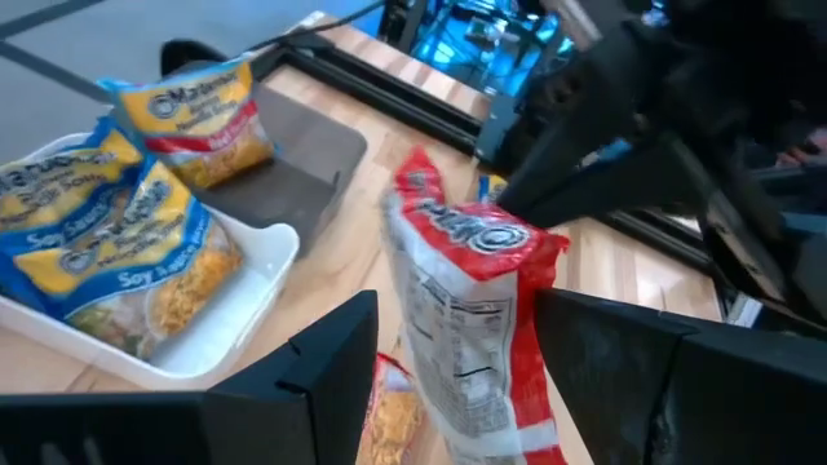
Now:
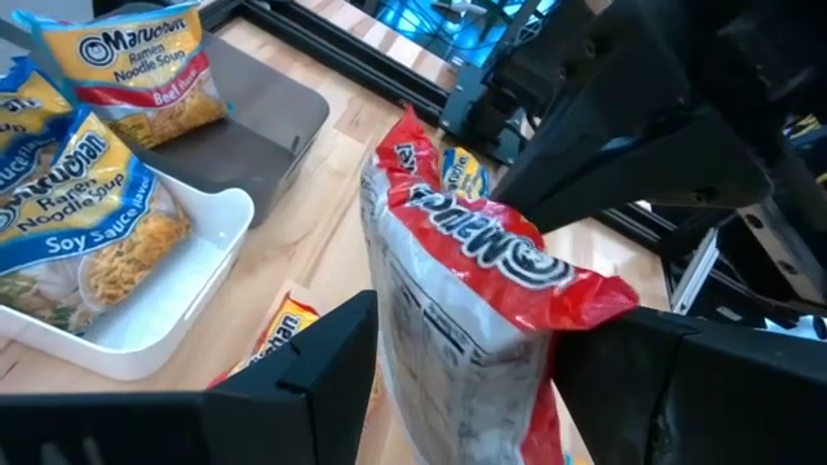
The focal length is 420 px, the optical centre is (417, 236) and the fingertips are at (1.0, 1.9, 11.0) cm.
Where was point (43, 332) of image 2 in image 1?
[115, 358]
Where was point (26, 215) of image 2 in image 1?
[104, 253]
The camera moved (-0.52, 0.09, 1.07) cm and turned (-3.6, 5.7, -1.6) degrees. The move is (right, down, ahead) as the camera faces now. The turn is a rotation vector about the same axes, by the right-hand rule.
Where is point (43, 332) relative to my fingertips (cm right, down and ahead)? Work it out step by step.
Match in image 1: (115, 358)
Lens distortion: small
Without the rotation = (115, 358) rotated by (3.6, -5.7, 1.6) degrees = (49, 329)
Shift in x = 49 − 43 = 6 px, too small to triangulate
Estimated depth ≈ 22.4 cm
Right of the camera ≈ -20.3 cm
Down from the camera ≈ 5.2 cm
From the fingertips = (right, down, depth) − fingertips = (-20.3, 5.2, 22.4) − (1.0, 1.9, 11.0) = (-21.3, 3.3, 11.4) cm
Is that point where the fingertips would close? no
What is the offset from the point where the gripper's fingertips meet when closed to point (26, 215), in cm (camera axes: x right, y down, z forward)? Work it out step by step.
Match in image 1: (104, 253)
Lens distortion: small
Without the rotation = (104, 253) rotated by (3.6, -5.7, 1.6) degrees = (34, 217)
Shift in x = 34 − 26 = 8 px, too small to triangulate
Estimated depth ≈ 23.6 cm
Right of the camera ≈ -22.3 cm
Down from the camera ≈ -1.2 cm
From the fingertips = (right, down, depth) − fingertips = (-22.3, -1.2, 23.6) − (1.0, 1.9, 11.0) = (-23.3, -3.1, 12.6) cm
Is that point where the fingertips would close? no
